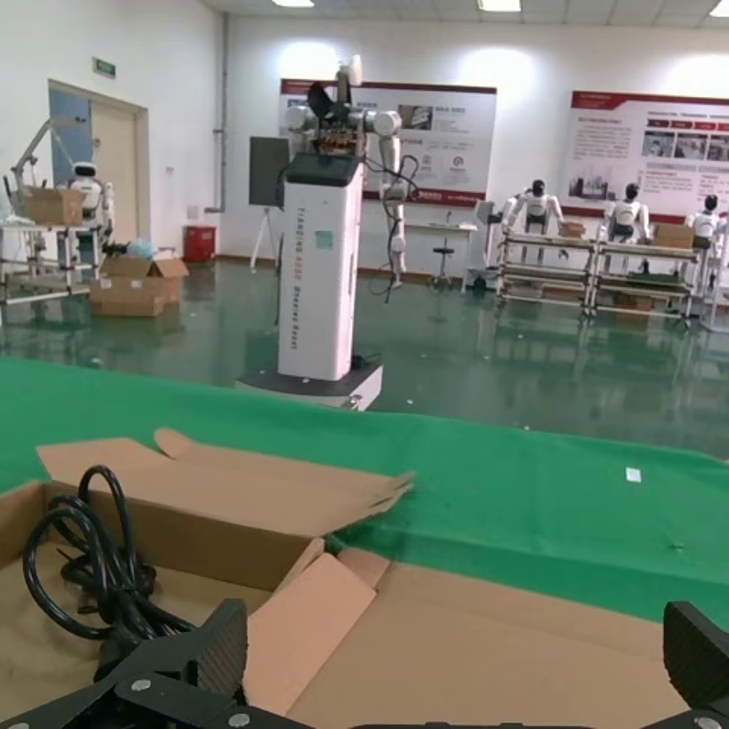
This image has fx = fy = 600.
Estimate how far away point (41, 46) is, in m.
5.075
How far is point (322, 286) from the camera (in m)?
2.520
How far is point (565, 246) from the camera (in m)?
5.857
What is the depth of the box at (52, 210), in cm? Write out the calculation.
True span ≈ 28.4 cm
Edge pixels: (52, 225), (54, 189)
Span in pixels = √((54 - 52)² + (225 - 189)²) = 36 px
Distance = focal length · true span / span in pixels = 600 · 28.4 / 36 = 473.3 cm
